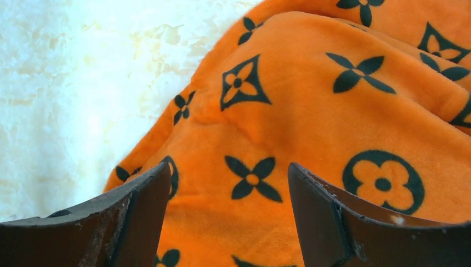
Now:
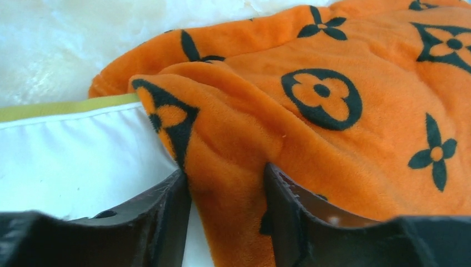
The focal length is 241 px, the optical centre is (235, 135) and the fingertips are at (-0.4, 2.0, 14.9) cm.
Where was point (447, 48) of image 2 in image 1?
[234, 90]
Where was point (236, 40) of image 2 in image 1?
[144, 151]
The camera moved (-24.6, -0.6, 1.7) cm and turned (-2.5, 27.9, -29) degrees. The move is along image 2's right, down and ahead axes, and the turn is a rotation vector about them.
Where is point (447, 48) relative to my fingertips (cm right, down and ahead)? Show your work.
In image 1: (234, 90)
Lens distortion: small
With the camera's turn undone = (234, 90) rotated by (2.5, -27.9, 29) degrees = (141, 48)
Disparity in x = 141 - 447 = -306 px
Pixels from centre = 141 - 235 = -94 px
Depth = (focal length · move right - pixels from centre · move ahead) / disparity = (241 · (-24.6) - (-94) · 1.7) / (-306) = (-5928.6 - (-159.8)) / (-306) = -5768.8 / (-306) = 18.9 cm
Right of the camera ≈ 16.9 cm
Down from the camera ≈ -6.9 cm
From the fingertips = (right, down, depth) - fingertips = (16.9, -6.9, 18.9) - (-0.4, 2.0, 14.9) = (17.3, -8.9, 4.0) cm
Between the fingers? no
